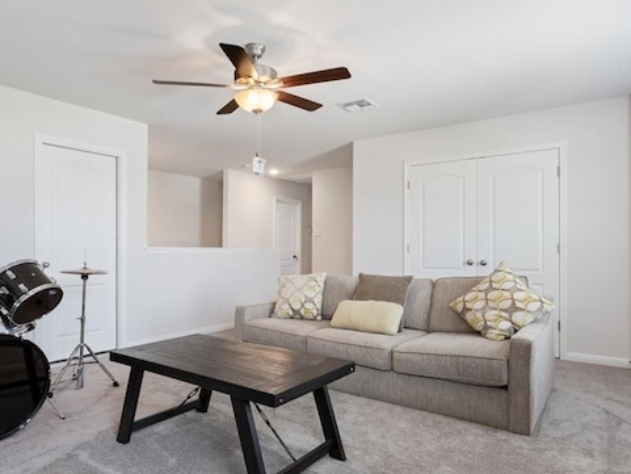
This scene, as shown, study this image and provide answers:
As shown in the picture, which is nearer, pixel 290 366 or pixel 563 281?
pixel 290 366

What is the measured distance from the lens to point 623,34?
276 centimetres

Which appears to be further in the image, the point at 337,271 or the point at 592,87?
the point at 337,271

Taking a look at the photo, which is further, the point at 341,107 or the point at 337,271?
the point at 337,271

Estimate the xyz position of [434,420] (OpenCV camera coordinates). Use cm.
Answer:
(72, 111, 251)

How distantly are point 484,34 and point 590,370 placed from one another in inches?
114

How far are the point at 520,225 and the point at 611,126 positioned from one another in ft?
3.78

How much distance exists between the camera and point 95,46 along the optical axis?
2.93m

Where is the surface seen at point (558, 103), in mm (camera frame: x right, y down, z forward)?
(2254, -1239, 3976)

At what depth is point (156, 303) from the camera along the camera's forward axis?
186 inches

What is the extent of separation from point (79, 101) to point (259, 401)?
3.57 meters

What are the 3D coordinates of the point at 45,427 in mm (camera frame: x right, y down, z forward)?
(-1566, 1104, 2438)

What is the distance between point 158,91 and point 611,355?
466cm

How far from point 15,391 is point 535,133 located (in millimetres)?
4646

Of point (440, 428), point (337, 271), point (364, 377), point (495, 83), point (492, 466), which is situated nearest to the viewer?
point (492, 466)

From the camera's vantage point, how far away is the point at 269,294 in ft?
20.2

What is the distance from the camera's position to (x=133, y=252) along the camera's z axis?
14.8 feet

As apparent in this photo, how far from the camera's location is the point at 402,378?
8.98 ft

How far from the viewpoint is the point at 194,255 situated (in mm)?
5171

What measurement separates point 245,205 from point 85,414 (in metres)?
5.00

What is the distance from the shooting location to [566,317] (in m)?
4.01

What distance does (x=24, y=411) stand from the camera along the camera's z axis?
2.34 m

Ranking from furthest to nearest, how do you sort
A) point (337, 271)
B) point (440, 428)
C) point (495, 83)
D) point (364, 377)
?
1. point (337, 271)
2. point (495, 83)
3. point (364, 377)
4. point (440, 428)
